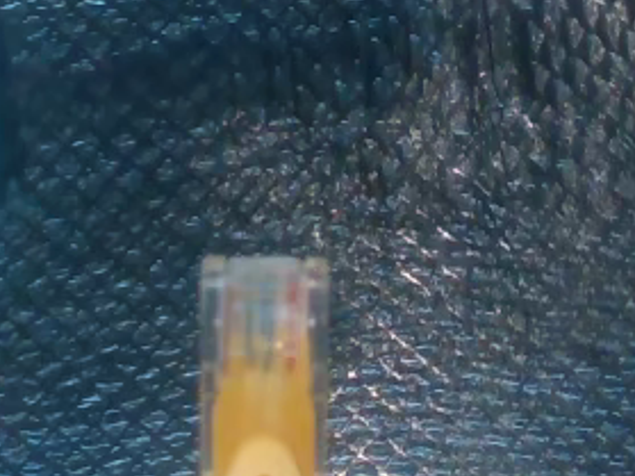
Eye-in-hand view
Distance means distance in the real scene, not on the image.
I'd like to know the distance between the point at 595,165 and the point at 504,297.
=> approx 5.2 centimeters
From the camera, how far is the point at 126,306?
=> About 43.6 centimeters.
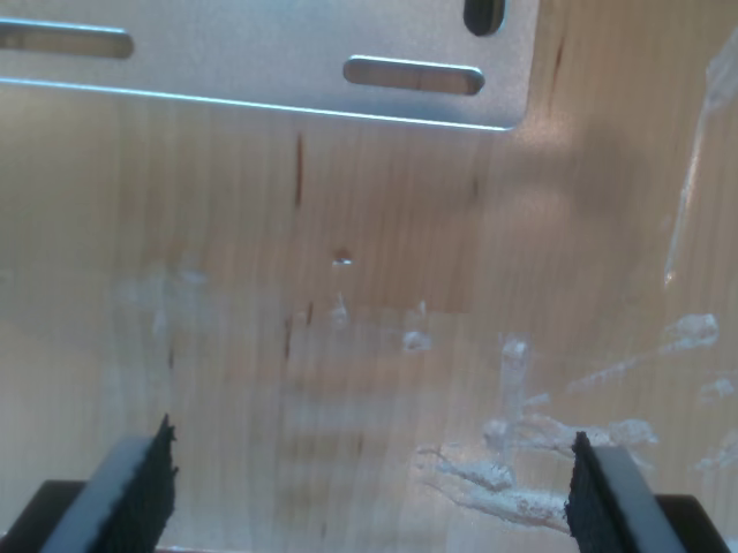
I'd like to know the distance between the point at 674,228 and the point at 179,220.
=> approx 11.5 centimeters
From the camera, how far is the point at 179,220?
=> About 16.0 centimeters.
